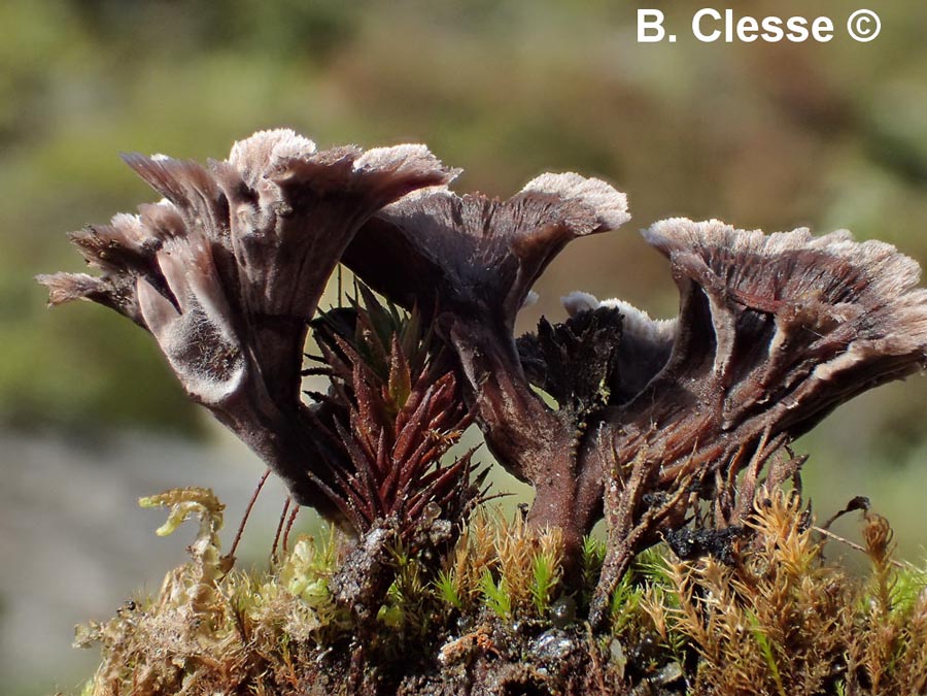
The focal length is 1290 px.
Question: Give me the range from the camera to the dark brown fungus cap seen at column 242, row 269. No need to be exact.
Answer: About 8 centimeters from the camera.

